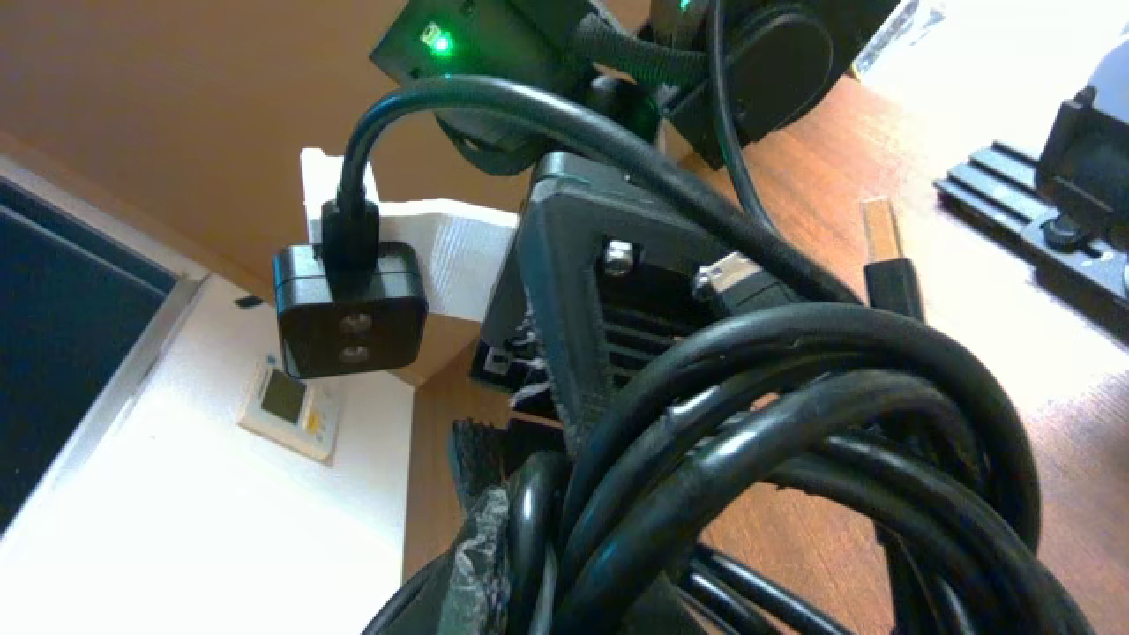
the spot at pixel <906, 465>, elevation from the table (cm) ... 35
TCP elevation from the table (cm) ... 37
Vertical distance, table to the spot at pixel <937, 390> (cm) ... 35
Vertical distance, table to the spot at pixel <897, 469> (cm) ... 35
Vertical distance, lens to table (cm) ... 44
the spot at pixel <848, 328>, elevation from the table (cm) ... 37
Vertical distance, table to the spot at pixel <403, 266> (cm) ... 38
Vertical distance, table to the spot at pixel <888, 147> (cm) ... 0
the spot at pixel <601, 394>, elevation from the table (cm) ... 36
